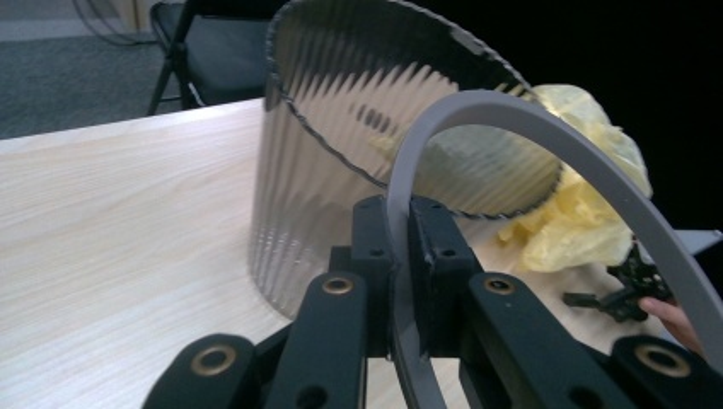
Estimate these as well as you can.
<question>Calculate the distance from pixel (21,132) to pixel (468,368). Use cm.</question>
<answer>roughly 140.0 cm</answer>
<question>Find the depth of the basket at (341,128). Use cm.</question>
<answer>roughly 32.1 cm</answer>
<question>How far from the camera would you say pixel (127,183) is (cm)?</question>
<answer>roughly 39.2 cm</answer>
